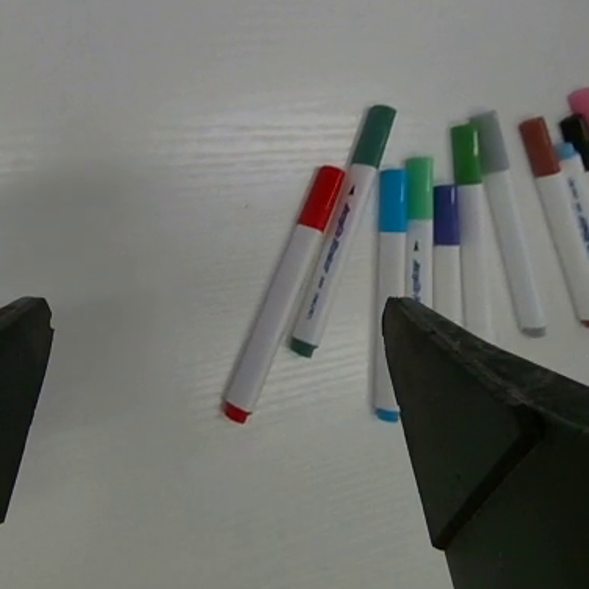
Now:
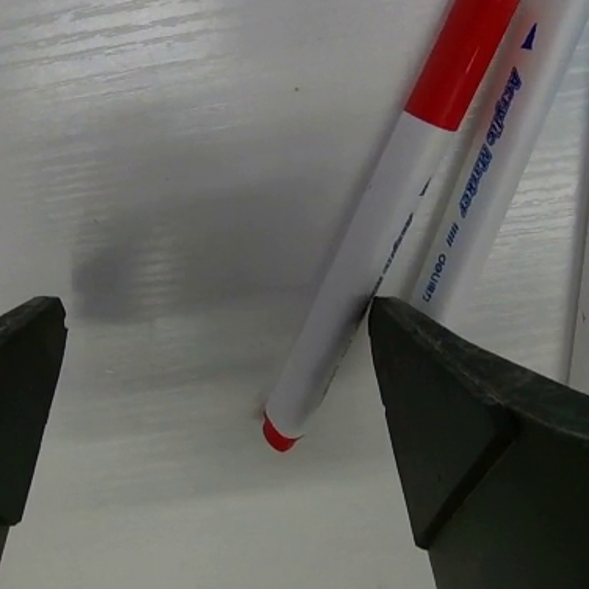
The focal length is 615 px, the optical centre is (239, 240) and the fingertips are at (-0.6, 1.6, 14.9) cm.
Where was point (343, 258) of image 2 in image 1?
[276, 292]
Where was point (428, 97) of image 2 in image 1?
[311, 215]
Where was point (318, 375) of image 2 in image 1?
[263, 369]
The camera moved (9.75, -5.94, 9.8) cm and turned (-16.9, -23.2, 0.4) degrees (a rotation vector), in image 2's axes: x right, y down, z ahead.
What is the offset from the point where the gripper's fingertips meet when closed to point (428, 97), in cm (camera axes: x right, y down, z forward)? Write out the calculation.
Same point in image 1: (311, 215)
Lens distortion: small
Corrected for the turn = (311, 215) rotated by (16.9, 23.2, -0.4) degrees = (608, 2)
Shift in x = 608 - 428 = 180 px
Pixels from centre = 608 - 239 = 369 px
Depth = (focal length · move right - pixels from centre · move ahead) / shift = (615 · 9.75 - 369 · 9.8) / 180 = (5996.25 - 3616.2) / 180 = 2380.05 / 180 = 13.2 cm
Right of the camera = (x - centre x) · depth / focal length = (428 - 239) · 13.2 / 615 = 4.1 cm
Down from the camera = (y - centre y) · depth / focal length = (97 - 240) · 13.2 / 615 = -3.1 cm
From the fingertips = (right, down, depth) - fingertips = (4.1, -3.1, 13.2) - (-0.6, 1.6, 14.9) = (4.7, -4.7, -1.7) cm
Would closing now pinch that exact spot? no
